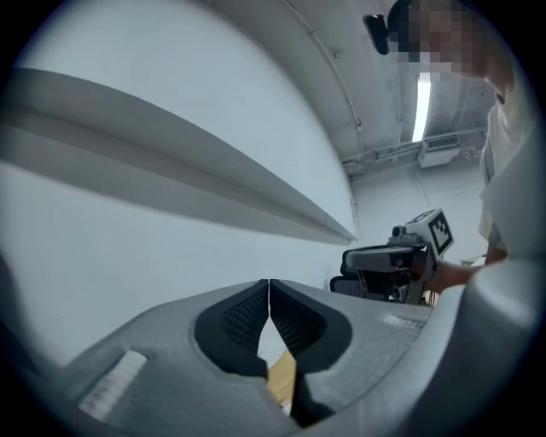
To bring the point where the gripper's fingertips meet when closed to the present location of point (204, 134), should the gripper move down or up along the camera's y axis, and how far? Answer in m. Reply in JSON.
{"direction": "up", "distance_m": 0.237}

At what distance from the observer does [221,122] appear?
0.872ft

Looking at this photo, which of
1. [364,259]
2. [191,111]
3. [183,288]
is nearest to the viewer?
[364,259]

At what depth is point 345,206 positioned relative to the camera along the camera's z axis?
60.86 inches

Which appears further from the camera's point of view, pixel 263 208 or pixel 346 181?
pixel 346 181

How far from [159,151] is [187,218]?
0.21 metres

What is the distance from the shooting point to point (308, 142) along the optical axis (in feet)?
2.58

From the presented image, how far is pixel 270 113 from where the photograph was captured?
462 millimetres

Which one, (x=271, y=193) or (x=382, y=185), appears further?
(x=382, y=185)

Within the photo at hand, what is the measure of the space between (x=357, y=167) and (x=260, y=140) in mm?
3089

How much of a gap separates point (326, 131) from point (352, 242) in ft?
7.24

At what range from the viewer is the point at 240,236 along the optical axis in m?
0.46

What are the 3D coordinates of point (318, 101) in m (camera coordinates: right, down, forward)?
(0.645, -1.592, 1.378)

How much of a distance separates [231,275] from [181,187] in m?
0.32

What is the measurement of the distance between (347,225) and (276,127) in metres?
1.36

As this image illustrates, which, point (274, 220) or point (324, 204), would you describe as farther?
point (324, 204)

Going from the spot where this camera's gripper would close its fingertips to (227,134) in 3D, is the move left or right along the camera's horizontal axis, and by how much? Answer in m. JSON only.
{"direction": "left", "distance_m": 0.117}

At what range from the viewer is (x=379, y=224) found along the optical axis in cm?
245.5

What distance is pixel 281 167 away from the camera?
43.6cm

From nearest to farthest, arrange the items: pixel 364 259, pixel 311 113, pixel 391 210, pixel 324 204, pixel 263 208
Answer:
pixel 364 259 < pixel 263 208 < pixel 324 204 < pixel 311 113 < pixel 391 210

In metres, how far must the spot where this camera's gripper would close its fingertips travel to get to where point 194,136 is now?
0.33

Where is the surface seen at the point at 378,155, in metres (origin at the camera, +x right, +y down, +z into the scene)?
(2.171, -1.248, 2.050)

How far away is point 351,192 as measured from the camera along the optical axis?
2828 mm

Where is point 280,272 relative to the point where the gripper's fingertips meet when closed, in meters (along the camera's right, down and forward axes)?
(0.032, 0.219, 0.485)

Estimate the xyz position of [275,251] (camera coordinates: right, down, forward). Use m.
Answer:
(0.014, 0.164, 0.594)

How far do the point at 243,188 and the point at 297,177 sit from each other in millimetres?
227

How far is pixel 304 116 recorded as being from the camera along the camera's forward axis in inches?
36.83
